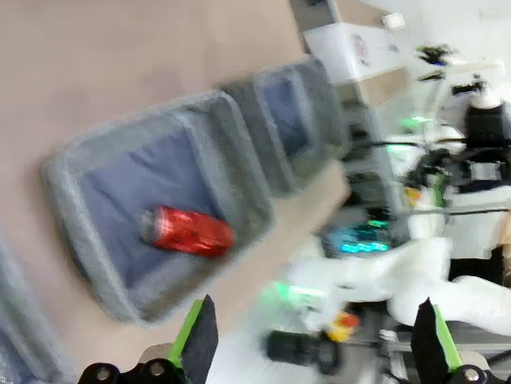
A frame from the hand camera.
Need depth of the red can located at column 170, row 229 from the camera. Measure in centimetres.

It's roughly 48.2 cm from the lens.

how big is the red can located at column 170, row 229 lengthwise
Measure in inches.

Around 5.7 in, longest side.

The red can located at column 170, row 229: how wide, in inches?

Roughly 2.3 in.

